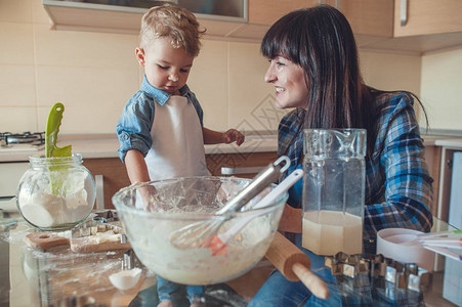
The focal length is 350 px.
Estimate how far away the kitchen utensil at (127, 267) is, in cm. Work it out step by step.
Endpoints: (134, 254), (113, 286)
Physical size ≈ 4.9 cm
Apparent size = √((134 − 113)² + (286 − 254)²) = 38 px
Distance = focal length × physical size ÷ apparent size = 350 × 4.9 ÷ 38 = 45.1 cm
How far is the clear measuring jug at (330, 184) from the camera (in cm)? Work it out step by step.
Endpoints: (334, 129), (332, 256)
Physical size ≈ 21.2 cm
Apparent size = √((334 − 332)² + (256 − 129)²) = 127 px
Distance = focal length × physical size ÷ apparent size = 350 × 21.2 ÷ 127 = 58.4 cm
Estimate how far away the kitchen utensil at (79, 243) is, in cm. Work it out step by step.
Endpoints: (24, 242), (124, 234)
Physical size ≈ 16.8 cm
Apparent size = √((124 − 24)² + (242 − 234)²) = 100 px
Distance = focal length × physical size ÷ apparent size = 350 × 16.8 ÷ 100 = 58.8 cm
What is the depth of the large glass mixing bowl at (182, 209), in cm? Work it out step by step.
Endpoints: (112, 203), (285, 203)
Physical size ≈ 19.8 cm
Apparent size = 285 − 112 = 173 px
Distance = focal length × physical size ÷ apparent size = 350 × 19.8 ÷ 173 = 40.1 cm
